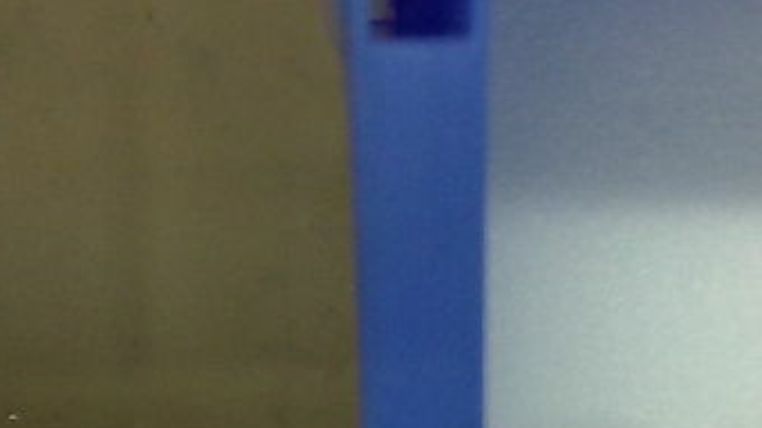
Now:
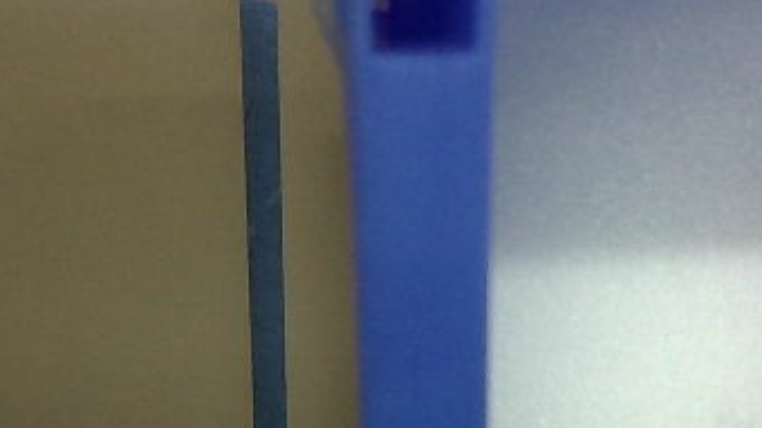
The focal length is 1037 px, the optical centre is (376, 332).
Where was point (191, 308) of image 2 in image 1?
out of view
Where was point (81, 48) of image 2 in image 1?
out of view
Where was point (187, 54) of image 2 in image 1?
out of view
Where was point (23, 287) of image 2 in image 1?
out of view
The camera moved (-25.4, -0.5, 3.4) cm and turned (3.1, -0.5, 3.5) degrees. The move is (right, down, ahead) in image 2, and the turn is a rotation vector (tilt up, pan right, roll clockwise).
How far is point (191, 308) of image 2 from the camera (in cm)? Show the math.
Match in image 1: out of view, so can't triangulate
Estimated depth ≈ 30.5 cm
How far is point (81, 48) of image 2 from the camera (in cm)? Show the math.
Match in image 1: out of view, so can't triangulate
Estimated depth ≈ 28.3 cm
